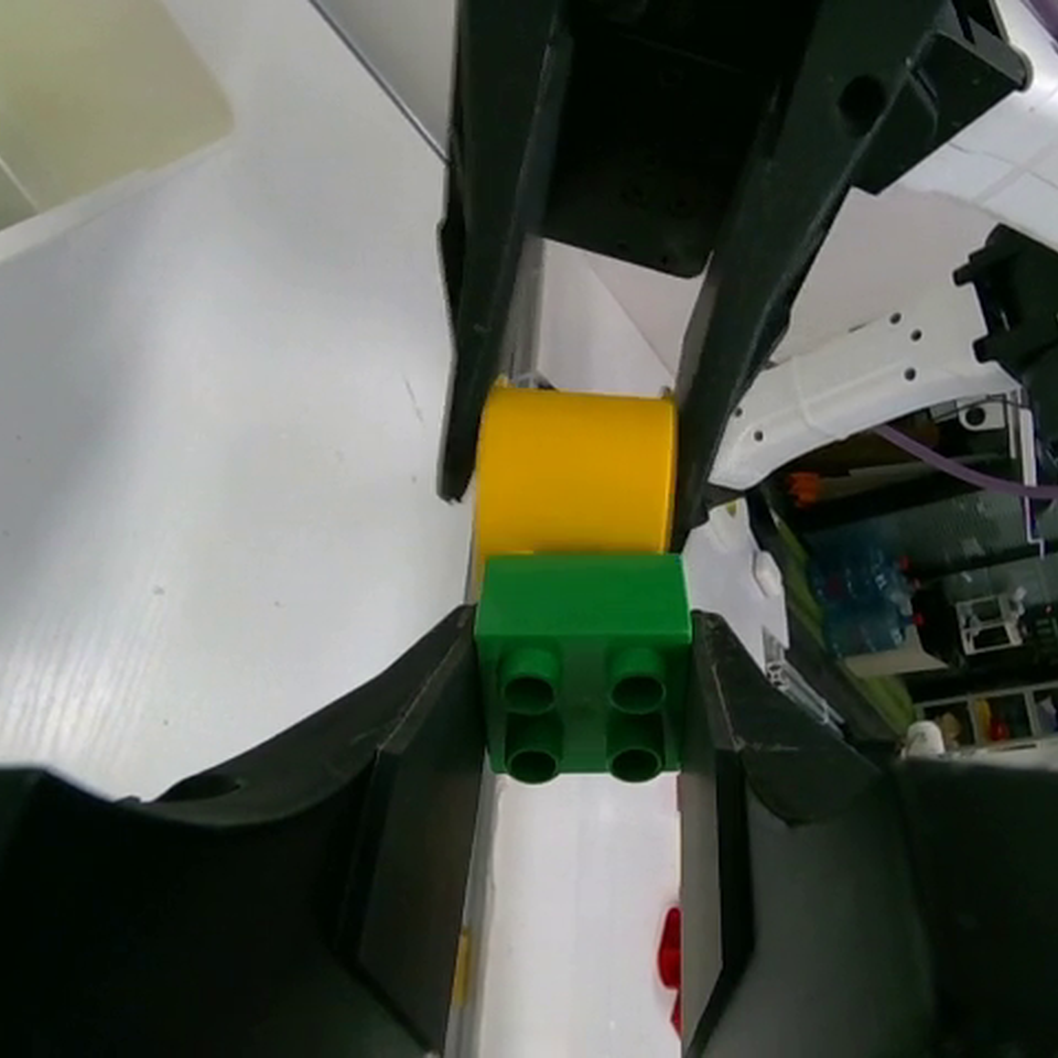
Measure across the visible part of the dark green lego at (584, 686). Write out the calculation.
Real span ≈ 3.5 cm
Opposite edges: (581, 553), (586, 772)
Span in the image = √((586 − 581)² + (772 − 553)²) = 219 px
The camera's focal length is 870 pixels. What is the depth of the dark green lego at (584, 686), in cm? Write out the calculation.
Depth = focal length × real span / span in the image = 870 × 3.5 / 219 = 13.9 cm
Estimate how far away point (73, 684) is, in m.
0.325
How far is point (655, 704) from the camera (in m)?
0.128
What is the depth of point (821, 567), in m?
4.490
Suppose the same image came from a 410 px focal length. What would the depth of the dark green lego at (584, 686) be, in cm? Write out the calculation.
Depth = focal length × real span / span in the image = 410 × 3.5 / 219 = 6.6 cm
